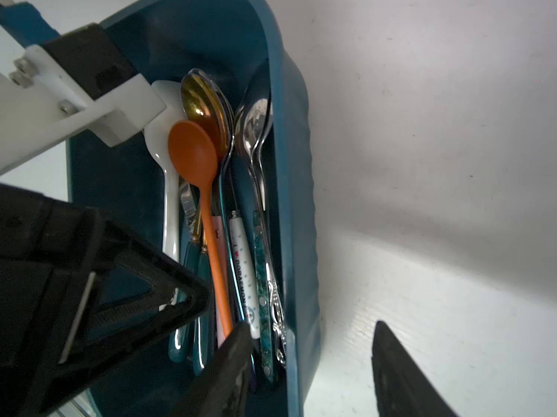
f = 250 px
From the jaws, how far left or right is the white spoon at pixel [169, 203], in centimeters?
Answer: left by 11 centimeters
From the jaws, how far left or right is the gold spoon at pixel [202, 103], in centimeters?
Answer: left by 7 centimeters
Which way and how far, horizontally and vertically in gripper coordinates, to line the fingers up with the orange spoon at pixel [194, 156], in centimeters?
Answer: left by 8 centimeters, up by 3 centimeters
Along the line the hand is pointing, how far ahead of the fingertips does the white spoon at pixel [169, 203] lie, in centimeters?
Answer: approx. 12 centimeters
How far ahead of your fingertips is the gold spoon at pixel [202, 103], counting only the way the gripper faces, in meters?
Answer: approx. 0.12 meters
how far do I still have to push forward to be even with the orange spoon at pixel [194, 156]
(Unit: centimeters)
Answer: approx. 11 centimeters
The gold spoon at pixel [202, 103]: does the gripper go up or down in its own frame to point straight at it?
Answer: up
